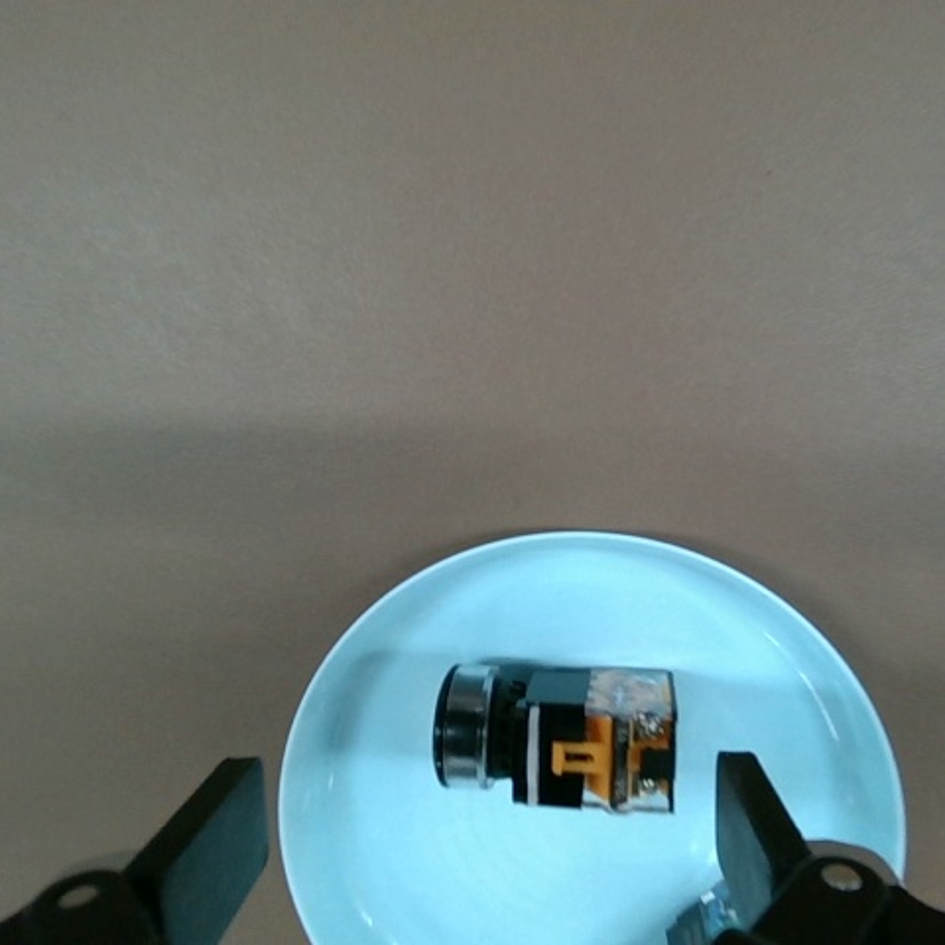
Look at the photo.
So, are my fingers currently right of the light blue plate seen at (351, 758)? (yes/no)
yes
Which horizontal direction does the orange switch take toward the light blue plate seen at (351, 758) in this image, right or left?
left
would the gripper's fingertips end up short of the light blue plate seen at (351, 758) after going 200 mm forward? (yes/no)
no
